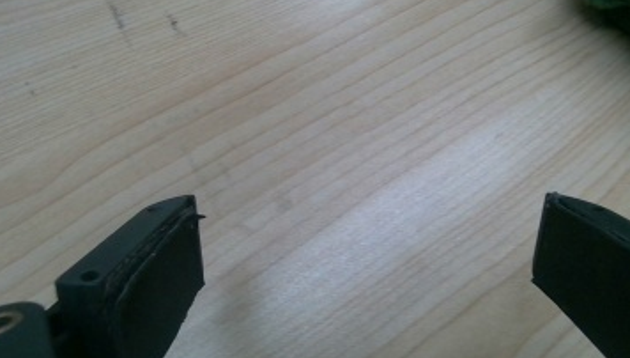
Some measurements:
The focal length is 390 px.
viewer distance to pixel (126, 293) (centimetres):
6.2
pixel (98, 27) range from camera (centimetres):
17.5
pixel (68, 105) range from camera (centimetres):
15.6
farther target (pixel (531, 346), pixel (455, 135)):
pixel (455, 135)
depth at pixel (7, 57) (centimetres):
16.8
